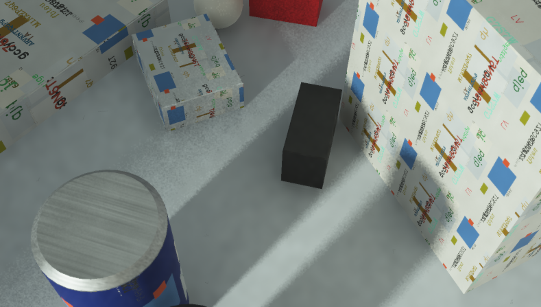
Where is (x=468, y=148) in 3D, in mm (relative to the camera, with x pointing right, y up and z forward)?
(108, 3, 340)

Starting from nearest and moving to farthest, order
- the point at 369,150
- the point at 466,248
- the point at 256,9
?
the point at 466,248 < the point at 369,150 < the point at 256,9

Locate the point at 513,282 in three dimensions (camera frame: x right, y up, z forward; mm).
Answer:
(162, -86, 415)

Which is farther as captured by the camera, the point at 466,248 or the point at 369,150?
the point at 369,150

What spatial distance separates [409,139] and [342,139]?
0.290 ft

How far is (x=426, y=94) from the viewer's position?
14.12 inches

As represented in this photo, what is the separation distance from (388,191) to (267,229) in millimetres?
93

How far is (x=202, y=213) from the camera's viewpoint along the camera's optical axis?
441 mm

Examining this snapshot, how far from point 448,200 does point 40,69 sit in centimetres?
31.2

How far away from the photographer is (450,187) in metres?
0.37

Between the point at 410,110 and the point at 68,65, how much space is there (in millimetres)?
260

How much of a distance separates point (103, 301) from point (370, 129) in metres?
0.23

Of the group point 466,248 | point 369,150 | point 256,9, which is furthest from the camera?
point 256,9

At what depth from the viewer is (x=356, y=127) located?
1.527 feet

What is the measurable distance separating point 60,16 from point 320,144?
242 mm

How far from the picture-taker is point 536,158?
0.29 meters

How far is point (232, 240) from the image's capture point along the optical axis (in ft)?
1.41

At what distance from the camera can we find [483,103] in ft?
1.03

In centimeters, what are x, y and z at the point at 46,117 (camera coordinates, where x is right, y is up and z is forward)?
(-17.6, 2.8, 48.5)

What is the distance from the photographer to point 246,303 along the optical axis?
0.40m

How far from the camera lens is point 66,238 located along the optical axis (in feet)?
0.96

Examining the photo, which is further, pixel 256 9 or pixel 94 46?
pixel 256 9
